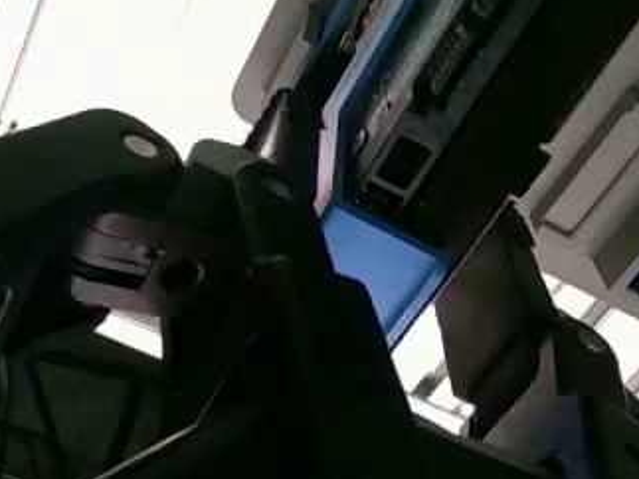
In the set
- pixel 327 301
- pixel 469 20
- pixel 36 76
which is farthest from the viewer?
pixel 36 76

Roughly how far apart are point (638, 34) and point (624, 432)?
19.8cm

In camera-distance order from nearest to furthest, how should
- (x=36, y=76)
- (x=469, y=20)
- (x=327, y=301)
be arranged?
(x=327, y=301) → (x=469, y=20) → (x=36, y=76)

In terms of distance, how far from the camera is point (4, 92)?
284mm

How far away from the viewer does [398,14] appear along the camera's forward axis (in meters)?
0.14

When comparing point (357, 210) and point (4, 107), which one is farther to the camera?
point (4, 107)

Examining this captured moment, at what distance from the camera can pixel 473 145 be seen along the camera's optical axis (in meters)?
0.12

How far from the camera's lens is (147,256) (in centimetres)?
10.4

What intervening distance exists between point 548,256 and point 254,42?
13.6cm

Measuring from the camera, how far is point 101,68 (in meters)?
0.28

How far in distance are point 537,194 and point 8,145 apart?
0.744 feet

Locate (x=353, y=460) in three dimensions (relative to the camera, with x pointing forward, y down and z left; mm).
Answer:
(70, 20, -3)

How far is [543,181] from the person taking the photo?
0.28m

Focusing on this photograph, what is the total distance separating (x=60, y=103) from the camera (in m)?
0.29

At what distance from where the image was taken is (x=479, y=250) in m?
0.14

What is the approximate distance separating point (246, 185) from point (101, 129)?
0.068 ft

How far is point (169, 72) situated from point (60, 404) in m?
1.21

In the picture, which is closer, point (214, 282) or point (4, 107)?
point (214, 282)

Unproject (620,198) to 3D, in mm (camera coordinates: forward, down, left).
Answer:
(282, -15, -109)

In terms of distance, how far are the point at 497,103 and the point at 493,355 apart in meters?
0.04

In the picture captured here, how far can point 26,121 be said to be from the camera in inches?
11.43

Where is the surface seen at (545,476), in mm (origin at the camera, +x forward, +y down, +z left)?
(91, 28, -26)

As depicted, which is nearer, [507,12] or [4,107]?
[507,12]
